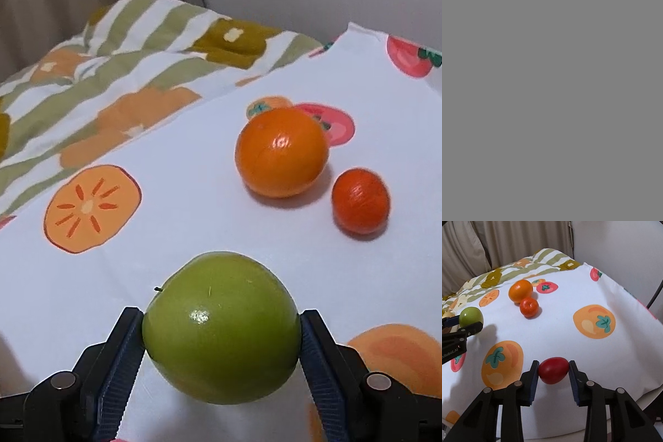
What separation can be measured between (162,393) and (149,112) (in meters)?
0.54

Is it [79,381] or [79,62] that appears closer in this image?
[79,381]

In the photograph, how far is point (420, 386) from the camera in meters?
0.14

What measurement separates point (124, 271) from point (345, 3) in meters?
0.90

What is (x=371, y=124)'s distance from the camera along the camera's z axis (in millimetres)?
259

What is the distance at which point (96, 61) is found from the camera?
2.666 ft

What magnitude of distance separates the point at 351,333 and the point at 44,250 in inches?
8.32

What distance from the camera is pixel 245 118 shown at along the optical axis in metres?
0.28

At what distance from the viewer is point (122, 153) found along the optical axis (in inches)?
10.97

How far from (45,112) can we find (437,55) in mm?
702

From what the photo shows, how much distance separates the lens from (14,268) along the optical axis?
220 millimetres

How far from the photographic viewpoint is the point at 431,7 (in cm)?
54.2

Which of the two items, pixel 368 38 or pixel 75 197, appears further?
pixel 368 38

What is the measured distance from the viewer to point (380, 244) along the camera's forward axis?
192 mm

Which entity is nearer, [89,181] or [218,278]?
[218,278]

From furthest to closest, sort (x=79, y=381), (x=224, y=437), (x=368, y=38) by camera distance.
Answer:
(x=368, y=38), (x=224, y=437), (x=79, y=381)

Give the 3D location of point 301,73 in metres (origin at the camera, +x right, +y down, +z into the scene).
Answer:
(0.082, -0.153, 0.321)

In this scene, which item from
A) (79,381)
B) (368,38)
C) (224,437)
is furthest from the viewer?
(368,38)

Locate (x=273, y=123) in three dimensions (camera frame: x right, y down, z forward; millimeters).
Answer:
(32, -59, 199)

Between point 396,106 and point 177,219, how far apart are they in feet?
0.73

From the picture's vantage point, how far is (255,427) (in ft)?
0.46

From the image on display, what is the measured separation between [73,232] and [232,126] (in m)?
0.15

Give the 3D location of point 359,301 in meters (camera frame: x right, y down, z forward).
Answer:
(0.077, 0.044, 0.173)
